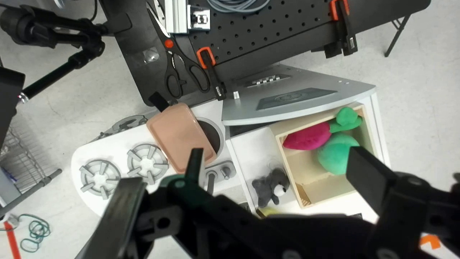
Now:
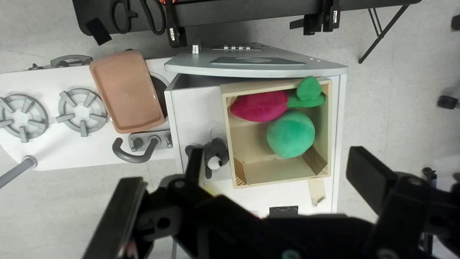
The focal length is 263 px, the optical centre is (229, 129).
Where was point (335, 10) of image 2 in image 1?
[350, 38]
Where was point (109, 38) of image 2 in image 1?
[167, 104]
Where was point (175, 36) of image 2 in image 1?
[221, 91]
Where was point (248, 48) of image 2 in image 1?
[277, 78]
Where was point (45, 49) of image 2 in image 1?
[100, 114]
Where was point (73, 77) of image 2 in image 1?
[135, 136]
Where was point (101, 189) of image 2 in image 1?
hidden
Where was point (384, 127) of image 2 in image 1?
[429, 112]
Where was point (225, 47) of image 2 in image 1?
[258, 82]
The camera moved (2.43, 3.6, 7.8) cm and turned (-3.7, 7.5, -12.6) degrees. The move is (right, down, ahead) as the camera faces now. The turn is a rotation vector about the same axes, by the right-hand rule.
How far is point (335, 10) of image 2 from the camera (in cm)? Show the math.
Match in image 1: (350, 38)
Lens distortion: small
Without the rotation = (350, 38) rotated by (3.7, -7.5, 12.6) degrees = (330, 48)
Shift in y = 48 - 10 = 38 px
Pixels from centre = 48 - 129 = -81 px
Depth = (focal length · move down - pixels from centre · move ahead) / shift = (263 · 3.6 - (-81) · 7.8) / 38 = (946.8 - (-631.8)) / 38 = 1578.6 / 38 = 41.5 cm
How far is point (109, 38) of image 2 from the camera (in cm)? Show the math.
Match in image 1: (167, 104)
Lens distortion: small
Without the rotation = (167, 104) rotated by (3.7, -7.5, 12.6) degrees = (138, 68)
Shift in y = 68 - 38 = 30 px
Pixels from centre = 68 - 129 = -61 px
Depth = (focal length · move down - pixels from centre · move ahead) / shift = (263 · 3.6 - (-61) · 7.8) / 30 = (946.8 - (-475.8)) / 30 = 1422.6 / 30 = 47.4 cm
